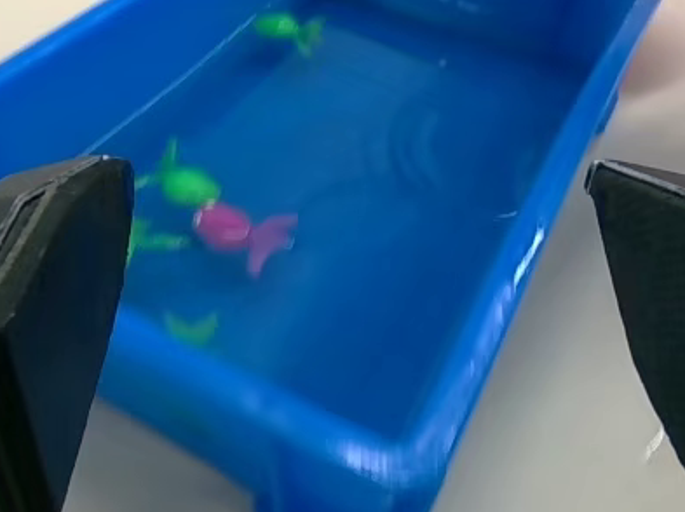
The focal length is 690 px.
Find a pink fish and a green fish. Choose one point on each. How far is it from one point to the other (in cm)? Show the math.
Pink fish: at (223, 225), depth: about 25.7 cm
Green fish: at (183, 185), depth: about 27.5 cm
Difference across the image: about 2.4 cm
Depth difference = 27.5 - 25.7 = 1.8 cm
Straight-line distance = sqrt(difference across the image^2 + depth difference^2) = sqrt(2.4^2 + 1.8^2) = 3.0 cm
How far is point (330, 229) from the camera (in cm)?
26.9
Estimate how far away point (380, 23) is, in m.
0.387
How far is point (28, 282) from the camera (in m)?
0.062
